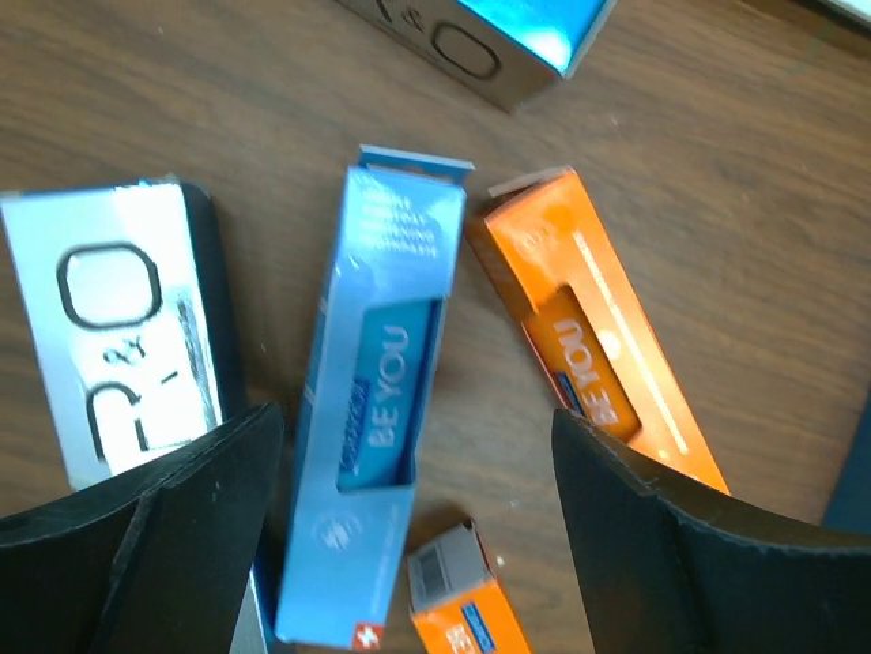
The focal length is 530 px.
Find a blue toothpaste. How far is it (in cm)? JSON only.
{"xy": [395, 337], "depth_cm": 17.6}
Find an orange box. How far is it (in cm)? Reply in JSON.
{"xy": [460, 609], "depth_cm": 18.3}
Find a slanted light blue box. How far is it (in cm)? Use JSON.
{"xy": [506, 48], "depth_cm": 15.1}
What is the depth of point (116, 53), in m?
0.171
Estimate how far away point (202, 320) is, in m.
0.150
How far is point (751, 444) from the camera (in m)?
0.234
